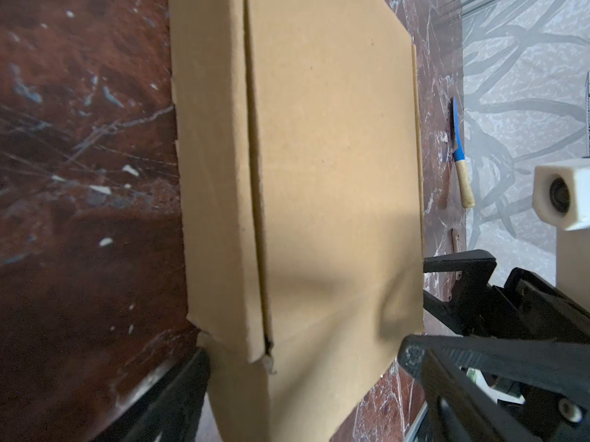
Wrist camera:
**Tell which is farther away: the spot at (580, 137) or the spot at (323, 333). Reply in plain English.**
The spot at (580, 137) is further.

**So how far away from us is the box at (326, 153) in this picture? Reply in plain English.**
I'd estimate 4.0 in.

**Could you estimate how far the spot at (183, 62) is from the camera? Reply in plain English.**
3.9 in or so.

